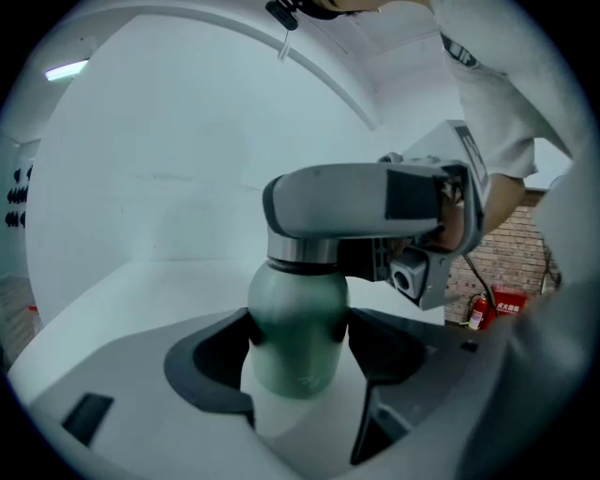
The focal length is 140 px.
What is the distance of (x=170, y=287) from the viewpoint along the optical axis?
36.9cm

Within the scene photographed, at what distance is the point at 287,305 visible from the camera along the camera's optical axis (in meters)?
0.09

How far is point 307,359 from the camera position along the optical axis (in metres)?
0.09

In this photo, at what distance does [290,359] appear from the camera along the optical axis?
0.289 feet

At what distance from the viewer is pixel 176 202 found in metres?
0.38

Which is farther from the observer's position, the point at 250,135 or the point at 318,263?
the point at 250,135

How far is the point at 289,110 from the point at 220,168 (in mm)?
532

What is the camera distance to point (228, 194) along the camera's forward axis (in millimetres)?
490

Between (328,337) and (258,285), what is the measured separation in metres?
0.06

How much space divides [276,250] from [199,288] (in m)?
0.51

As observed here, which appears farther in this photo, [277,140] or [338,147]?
[338,147]

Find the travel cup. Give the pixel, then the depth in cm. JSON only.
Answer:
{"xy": [301, 301], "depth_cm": 8.4}

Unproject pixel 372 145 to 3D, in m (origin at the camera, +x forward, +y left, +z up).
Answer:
(1.307, -0.821, 1.066)

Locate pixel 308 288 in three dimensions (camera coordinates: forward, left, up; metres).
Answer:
(0.086, -0.006, -0.030)

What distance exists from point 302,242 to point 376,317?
0.07 meters

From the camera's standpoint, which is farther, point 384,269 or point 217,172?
point 217,172

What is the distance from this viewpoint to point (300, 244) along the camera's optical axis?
0.293ft

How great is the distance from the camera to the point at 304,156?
0.71 m
